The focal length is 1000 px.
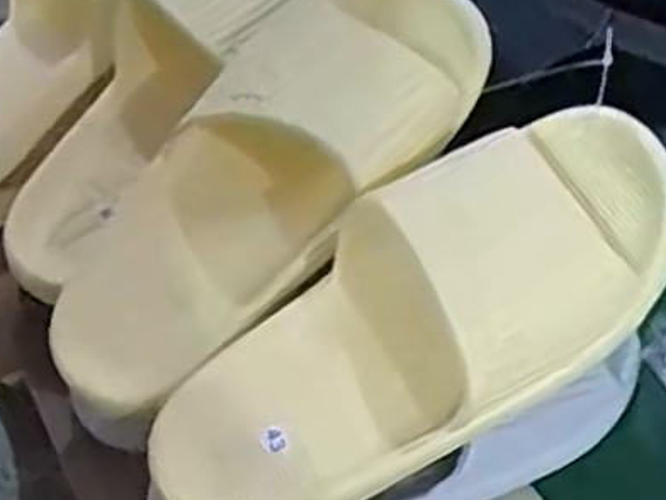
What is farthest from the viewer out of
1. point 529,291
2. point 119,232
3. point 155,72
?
point 155,72

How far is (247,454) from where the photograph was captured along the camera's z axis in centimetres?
43.9

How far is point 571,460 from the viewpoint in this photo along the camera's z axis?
1.573ft

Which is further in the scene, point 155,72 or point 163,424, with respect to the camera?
point 155,72

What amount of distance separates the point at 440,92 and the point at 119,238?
0.178 m

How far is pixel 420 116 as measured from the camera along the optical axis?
487mm

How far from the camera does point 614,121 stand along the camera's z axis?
1.509 feet

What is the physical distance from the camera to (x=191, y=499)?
423 mm

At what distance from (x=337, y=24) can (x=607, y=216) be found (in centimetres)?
15.7

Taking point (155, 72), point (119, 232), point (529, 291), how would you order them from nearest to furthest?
point (529, 291)
point (119, 232)
point (155, 72)

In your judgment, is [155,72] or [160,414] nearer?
[160,414]

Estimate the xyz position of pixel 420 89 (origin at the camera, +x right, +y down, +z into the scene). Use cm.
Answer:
(4.1, -7.6, 48.1)

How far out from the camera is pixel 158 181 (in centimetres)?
50.6

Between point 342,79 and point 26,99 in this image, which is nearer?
point 342,79

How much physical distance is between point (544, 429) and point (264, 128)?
186 mm

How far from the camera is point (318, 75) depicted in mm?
460

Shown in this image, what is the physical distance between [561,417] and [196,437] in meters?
0.165

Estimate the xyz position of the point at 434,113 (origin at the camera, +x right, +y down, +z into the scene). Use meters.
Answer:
(0.049, -0.066, 0.490)

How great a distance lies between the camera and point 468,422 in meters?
0.419

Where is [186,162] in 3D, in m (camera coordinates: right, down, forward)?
(-0.073, -0.043, 0.492)

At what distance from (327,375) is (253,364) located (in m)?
0.033

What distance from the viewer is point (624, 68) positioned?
0.567 meters

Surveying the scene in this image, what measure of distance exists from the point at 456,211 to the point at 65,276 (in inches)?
8.19
